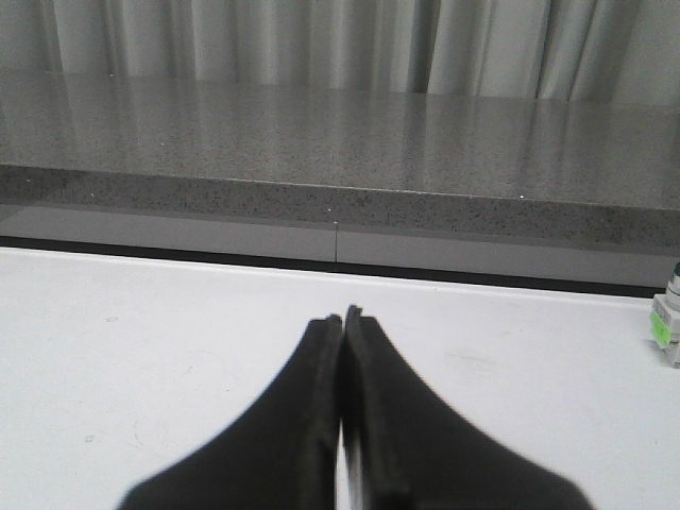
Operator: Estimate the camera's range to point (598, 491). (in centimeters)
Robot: ~31.3 cm
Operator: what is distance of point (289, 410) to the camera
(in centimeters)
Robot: ~8.1 cm
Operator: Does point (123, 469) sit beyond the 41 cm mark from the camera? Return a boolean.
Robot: false
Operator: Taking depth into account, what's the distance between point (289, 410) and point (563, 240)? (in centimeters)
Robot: ~48.0 cm
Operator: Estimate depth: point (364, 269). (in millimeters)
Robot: ~556 mm
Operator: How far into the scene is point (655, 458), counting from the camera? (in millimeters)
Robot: ~337 mm
